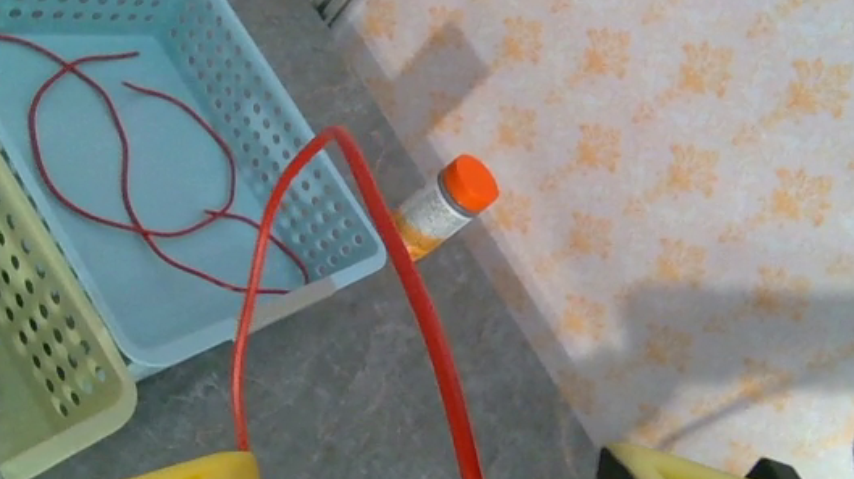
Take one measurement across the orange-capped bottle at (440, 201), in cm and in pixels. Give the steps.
Actual size ≈ 4.6 cm
Edge pixels: (428, 186), (461, 226)
Size in pixels = √((461 - 428)² + (226 - 186)²) = 52 px
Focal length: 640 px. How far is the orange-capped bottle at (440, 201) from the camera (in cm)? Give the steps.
Depth = focal length · actual size / size in pixels = 640 · 4.6 / 52 = 56.6 cm
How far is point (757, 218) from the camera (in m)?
0.585
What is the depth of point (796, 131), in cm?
55.3
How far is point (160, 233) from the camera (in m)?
0.436
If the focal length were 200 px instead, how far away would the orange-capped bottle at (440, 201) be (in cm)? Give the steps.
Depth = focal length · actual size / size in pixels = 200 · 4.6 / 52 = 17.7 cm
